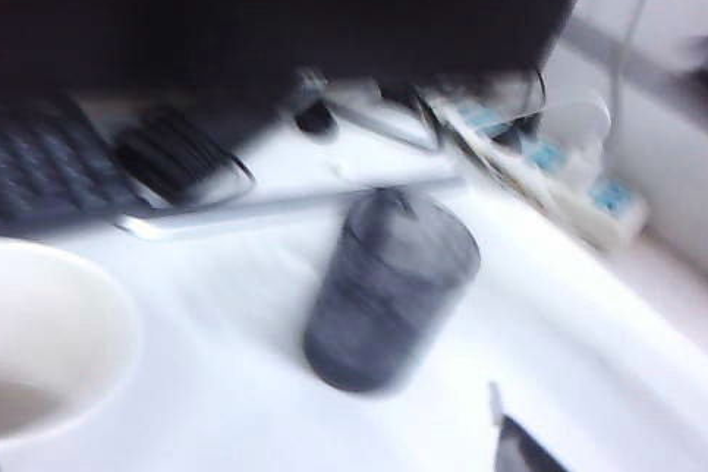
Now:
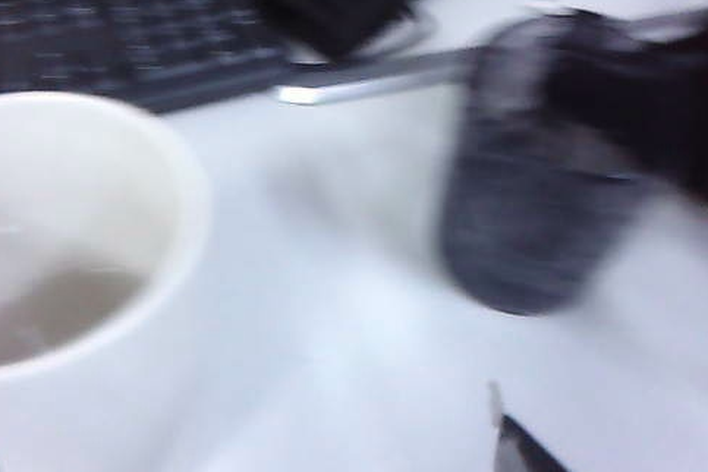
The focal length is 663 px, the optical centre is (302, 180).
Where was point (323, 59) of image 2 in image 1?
[166, 204]
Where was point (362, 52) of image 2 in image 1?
[199, 199]
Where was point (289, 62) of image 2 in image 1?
[142, 206]
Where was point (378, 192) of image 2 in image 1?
[217, 314]
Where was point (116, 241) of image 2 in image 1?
[33, 357]
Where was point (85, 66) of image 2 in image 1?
out of view
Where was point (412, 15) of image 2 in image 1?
[238, 169]
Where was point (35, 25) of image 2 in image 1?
out of view
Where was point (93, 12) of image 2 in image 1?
out of view
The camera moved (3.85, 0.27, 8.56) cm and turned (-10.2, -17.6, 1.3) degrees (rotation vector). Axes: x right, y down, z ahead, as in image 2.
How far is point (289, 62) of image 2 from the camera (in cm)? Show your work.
Match in image 1: (142, 206)
Lens distortion: small
With the camera's turn undone = (142, 206) rotated by (10.2, 17.6, -1.3) degrees = (348, 89)
Parallax in x = 348 - 289 = 59 px
Pixels from centre = 348 - 302 = 46 px
Depth = (focal length × move right - pixels from centre × move ahead) / parallax = (663 × 3.85 - 46 × 8.56) / 59 = (2552.55 - 393.76) / 59 = 2158.79 / 59 = 36.6 cm
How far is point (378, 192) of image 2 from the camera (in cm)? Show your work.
Match in image 1: (217, 314)
Lens distortion: small
With the camera's turn undone = (217, 314) rotated by (10.2, 17.6, -1.3) degrees = (424, 193)
Parallax in x = 424 - 378 = 46 px
Pixels from centre = 424 - 302 = 122 px
Depth = (focal length × move right - pixels from centre × move ahead) / parallax = (663 × 3.85 - 122 × 8.56) / 46 = (2552.55 - 1044.32) / 46 = 1508.23 / 46 = 32.8 cm
